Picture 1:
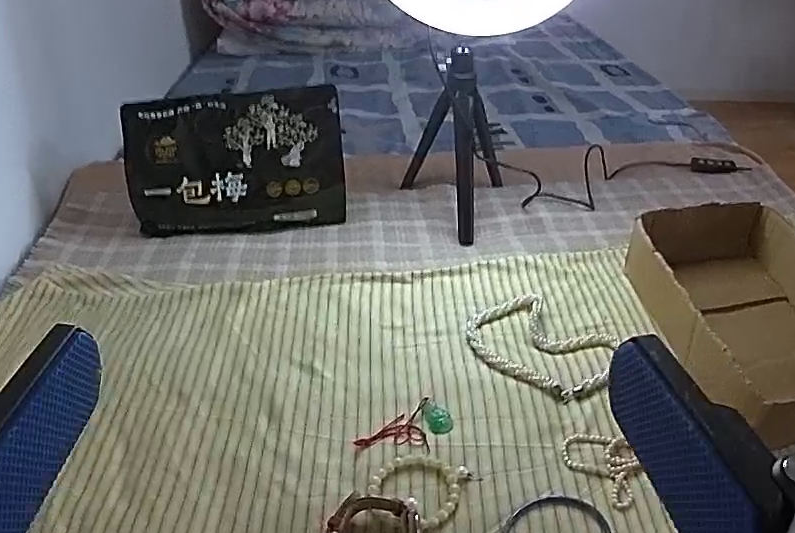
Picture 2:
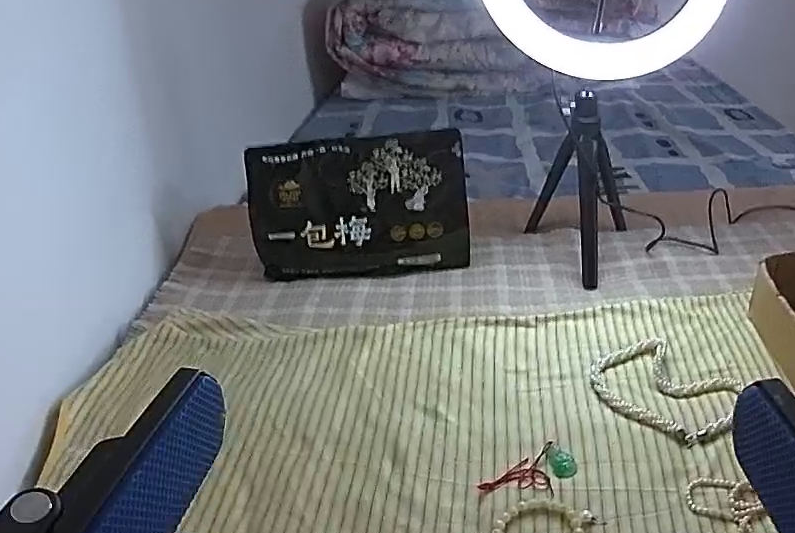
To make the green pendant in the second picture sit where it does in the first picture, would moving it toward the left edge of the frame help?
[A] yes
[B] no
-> [A]
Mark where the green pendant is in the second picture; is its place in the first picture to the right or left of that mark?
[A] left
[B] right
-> [A]
